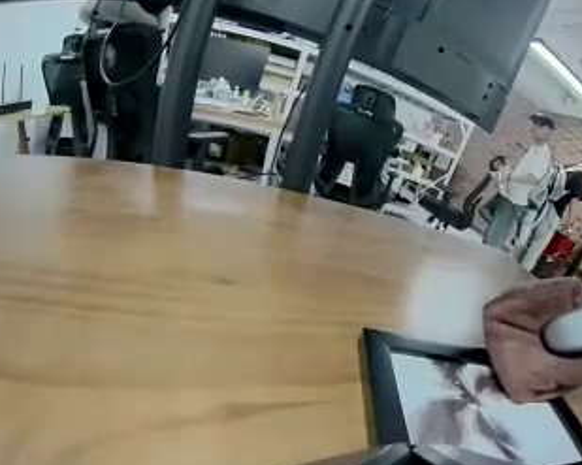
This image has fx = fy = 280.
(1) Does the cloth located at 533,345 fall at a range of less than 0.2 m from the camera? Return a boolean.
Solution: True
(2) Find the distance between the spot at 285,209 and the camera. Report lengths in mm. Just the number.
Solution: 382
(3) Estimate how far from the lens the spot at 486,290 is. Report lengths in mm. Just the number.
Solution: 291
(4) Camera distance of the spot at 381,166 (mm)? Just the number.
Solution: 1942
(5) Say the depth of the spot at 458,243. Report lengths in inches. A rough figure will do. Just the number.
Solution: 18
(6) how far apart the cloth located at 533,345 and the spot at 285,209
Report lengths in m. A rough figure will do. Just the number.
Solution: 0.32
